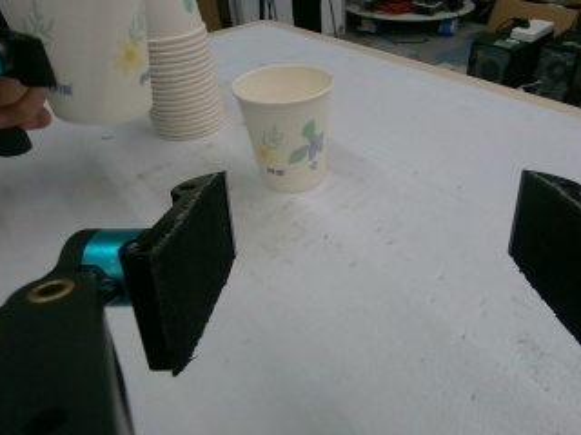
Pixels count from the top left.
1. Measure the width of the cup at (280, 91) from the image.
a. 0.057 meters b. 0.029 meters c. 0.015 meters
a. 0.057 meters
